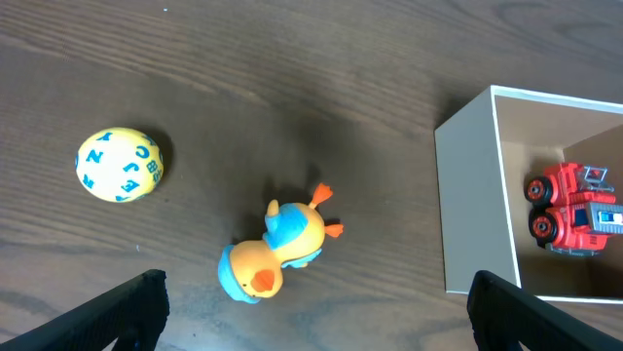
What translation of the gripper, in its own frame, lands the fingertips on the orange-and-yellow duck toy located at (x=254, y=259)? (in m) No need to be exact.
left 0.05 metres, then down 0.10 metres, then forward 0.13 metres

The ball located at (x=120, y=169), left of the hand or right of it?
left

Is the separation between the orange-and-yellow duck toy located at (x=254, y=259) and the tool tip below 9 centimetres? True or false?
false

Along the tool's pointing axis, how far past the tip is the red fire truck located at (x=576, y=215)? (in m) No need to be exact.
approximately 0.20 metres

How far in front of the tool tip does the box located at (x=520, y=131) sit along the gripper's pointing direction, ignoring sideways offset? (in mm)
approximately 281 millimetres

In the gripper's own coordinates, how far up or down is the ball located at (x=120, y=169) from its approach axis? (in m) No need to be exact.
down 0.03 metres

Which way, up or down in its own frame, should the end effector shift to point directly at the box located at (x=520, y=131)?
down

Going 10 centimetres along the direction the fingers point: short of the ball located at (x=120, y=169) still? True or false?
true

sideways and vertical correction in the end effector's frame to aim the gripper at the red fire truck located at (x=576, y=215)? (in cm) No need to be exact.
right 27 centimetres, then down 11 centimetres

